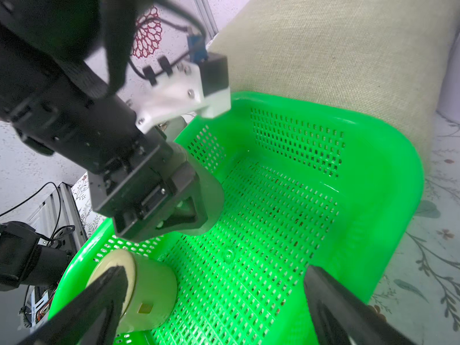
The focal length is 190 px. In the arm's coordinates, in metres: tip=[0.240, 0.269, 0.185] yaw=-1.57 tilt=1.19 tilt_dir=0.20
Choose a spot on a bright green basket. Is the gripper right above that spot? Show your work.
Bright green basket: pixel (318, 171)
Where the gripper would land: (283, 312)
Offset right in the picture ~ 0.081 m
Offset up in the picture ~ 0.147 m
Picture right, in the arm's axes = (cos(yaw), sin(yaw)) = (cos(-1.57), sin(-1.57)) = (0.001, -1.000)
Picture up, in the arm's axes = (-sin(yaw), cos(yaw)) = (1.000, 0.001)
Move = offset right * picture right + offset up * picture up = 0.081 * (0.001, -1.000) + 0.147 * (1.000, 0.001) = (0.147, -0.081) m
Target = tip + move = (0.240, 0.269) + (0.147, -0.081) = (0.387, 0.188) m
Distance to move = sqrt(0.147**2 + (-0.081)**2) = 0.168 m
Lined up (within 0.02 m)? 0.168 >= 0.02, so no
